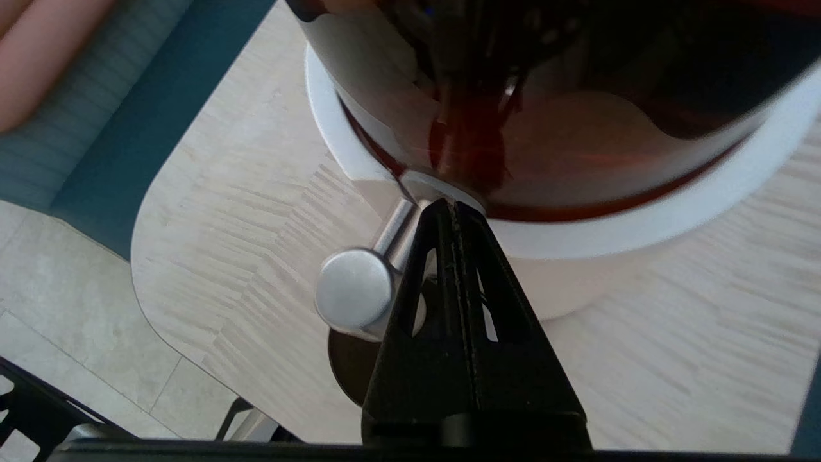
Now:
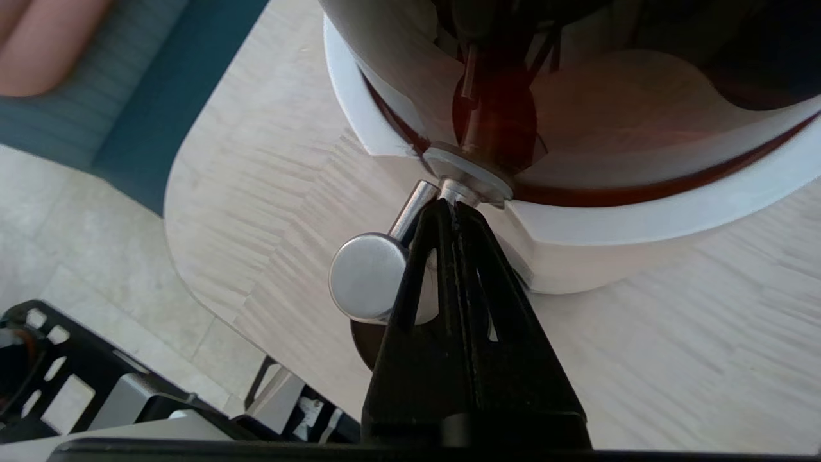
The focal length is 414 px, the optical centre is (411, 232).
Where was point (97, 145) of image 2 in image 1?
[57, 186]
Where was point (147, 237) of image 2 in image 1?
[107, 280]
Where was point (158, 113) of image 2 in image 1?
[126, 152]
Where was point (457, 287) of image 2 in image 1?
on the gripper
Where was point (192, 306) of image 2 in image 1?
[153, 353]
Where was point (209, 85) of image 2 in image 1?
[180, 126]
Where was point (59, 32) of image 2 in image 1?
[26, 72]
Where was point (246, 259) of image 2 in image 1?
[217, 296]
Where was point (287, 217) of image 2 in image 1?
[261, 252]
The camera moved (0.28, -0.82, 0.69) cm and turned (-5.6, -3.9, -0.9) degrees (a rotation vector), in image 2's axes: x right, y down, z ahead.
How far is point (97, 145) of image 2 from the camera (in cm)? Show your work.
Match in image 1: (57, 186)
Lens distortion: small
With the camera's turn undone = (57, 186) rotated by (5.6, 3.9, 0.9) degrees = (99, 143)
Shift in x = 99 - 97 = 2 px, too small to triangulate
Depth by eye: about 101.1 cm
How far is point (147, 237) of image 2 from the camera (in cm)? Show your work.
Match in image 1: (107, 280)
Lens distortion: small
With the camera's turn undone = (107, 280) rotated by (5.6, 3.9, 0.9) degrees = (150, 234)
Shift in x = 150 - 147 = 3 px, too small to triangulate
Depth by eye: about 146.1 cm
